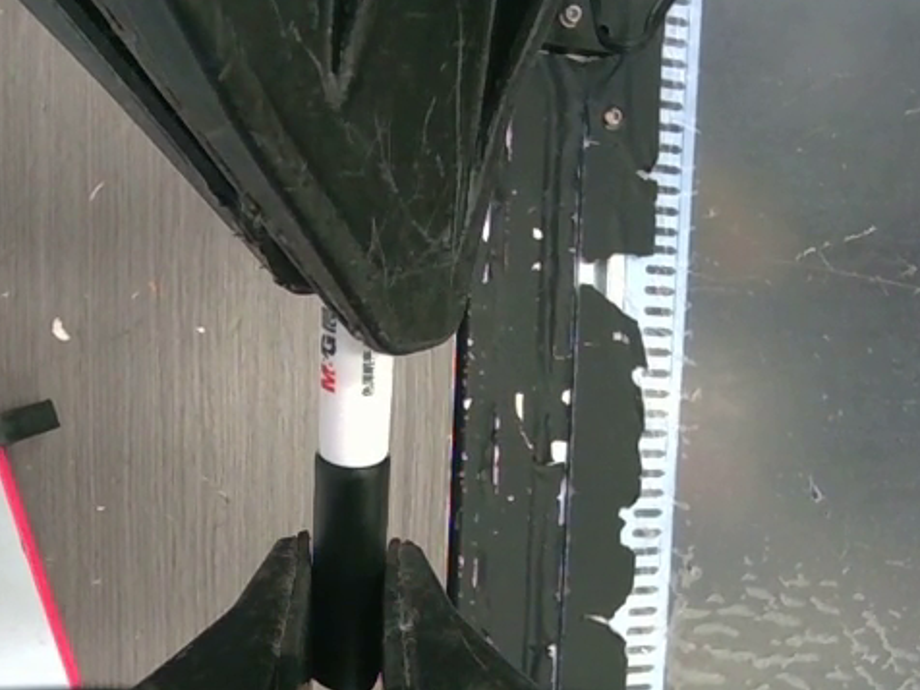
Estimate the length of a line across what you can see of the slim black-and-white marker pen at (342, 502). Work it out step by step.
True size ≈ 1.0 cm
Edge pixels: (315, 501), (386, 504)
Size in pixels = √((386 - 315)² + (504 - 501)²) = 71 px
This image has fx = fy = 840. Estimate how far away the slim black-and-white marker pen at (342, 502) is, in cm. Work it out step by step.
Depth = focal length · true size / size in pixels = 840 · 1.0 / 71 = 11.8 cm
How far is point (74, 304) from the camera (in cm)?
37.8
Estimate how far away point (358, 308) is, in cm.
9.4
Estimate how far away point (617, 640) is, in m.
0.46
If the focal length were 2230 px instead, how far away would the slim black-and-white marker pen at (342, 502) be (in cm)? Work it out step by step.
Depth = focal length · true size / size in pixels = 2230 · 1.0 / 71 = 31.4 cm
